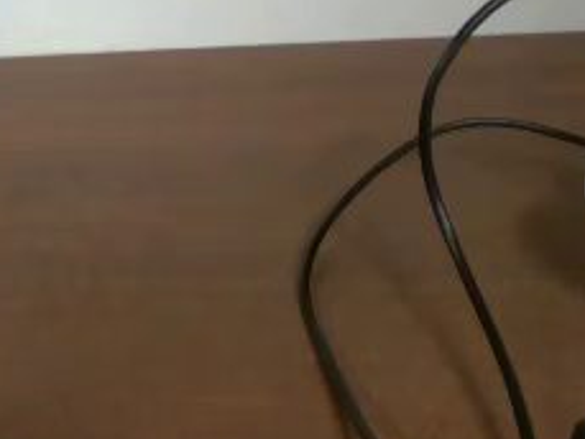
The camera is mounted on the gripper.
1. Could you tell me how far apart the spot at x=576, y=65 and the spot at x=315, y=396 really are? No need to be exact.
Around 35 cm, point to point.
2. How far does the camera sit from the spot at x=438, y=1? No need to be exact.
About 61 cm.
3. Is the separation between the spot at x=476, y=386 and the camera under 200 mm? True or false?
False
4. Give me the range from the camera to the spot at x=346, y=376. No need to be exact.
About 35 cm from the camera.
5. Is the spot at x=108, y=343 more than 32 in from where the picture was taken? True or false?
False
